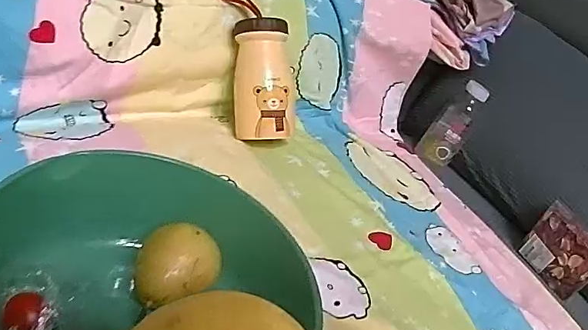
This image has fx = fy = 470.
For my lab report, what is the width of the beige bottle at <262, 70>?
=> 2.6 inches.
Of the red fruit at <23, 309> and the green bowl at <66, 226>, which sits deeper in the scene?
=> The green bowl.
